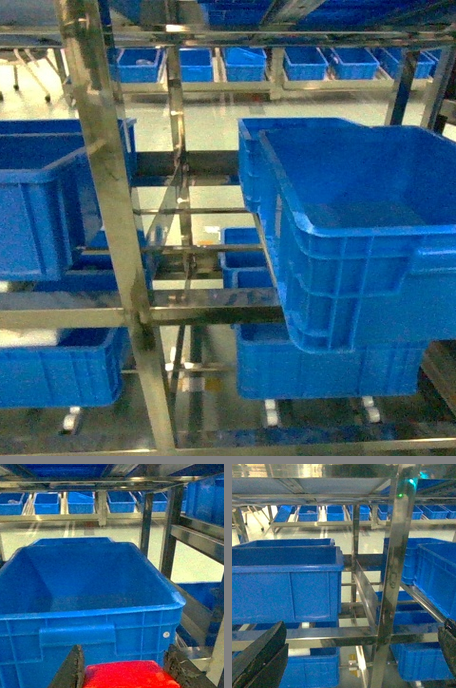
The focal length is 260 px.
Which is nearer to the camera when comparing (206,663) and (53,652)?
(53,652)

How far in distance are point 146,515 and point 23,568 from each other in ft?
2.051

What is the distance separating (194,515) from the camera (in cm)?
109.6

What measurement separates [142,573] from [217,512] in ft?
1.531

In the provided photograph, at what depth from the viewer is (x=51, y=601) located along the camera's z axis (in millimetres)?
763

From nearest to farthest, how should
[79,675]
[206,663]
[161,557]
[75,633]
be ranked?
[79,675]
[75,633]
[206,663]
[161,557]

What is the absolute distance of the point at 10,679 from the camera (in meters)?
0.382

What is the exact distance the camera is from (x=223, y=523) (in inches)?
34.53

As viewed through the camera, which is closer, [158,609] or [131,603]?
[158,609]

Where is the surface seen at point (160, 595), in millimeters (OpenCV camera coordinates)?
(87, 36, 475)

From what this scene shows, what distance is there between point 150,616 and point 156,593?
0.144 m

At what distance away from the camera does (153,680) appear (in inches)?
3.03

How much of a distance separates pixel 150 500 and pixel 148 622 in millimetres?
831

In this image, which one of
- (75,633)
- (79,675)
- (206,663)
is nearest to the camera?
(79,675)

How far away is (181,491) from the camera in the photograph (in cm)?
106.0

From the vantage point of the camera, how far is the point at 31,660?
14.59 inches

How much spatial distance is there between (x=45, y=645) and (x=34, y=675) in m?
0.067

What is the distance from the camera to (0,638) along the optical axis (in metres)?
0.353

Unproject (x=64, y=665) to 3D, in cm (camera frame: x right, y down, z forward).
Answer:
(-1.4, 2.7, 7.7)

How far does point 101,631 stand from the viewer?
35.5cm

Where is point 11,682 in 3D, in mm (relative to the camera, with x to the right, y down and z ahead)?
(-153, 163, 384)

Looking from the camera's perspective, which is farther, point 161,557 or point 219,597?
point 161,557
